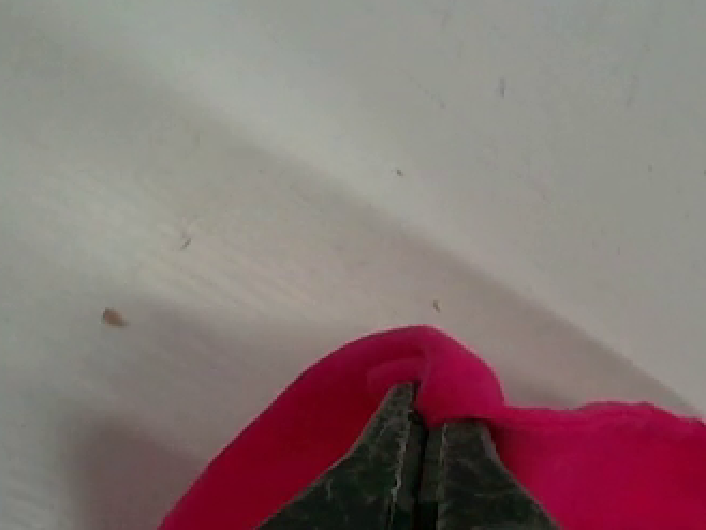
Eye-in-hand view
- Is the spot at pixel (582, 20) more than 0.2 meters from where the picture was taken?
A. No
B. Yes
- B. Yes
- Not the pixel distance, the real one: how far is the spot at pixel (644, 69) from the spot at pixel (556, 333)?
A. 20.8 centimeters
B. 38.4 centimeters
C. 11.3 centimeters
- C. 11.3 centimeters
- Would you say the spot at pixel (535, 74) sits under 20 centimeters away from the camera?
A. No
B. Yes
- A. No
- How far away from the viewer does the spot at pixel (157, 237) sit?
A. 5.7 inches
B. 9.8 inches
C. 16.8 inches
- B. 9.8 inches
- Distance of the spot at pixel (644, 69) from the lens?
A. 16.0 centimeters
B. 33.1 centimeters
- B. 33.1 centimeters
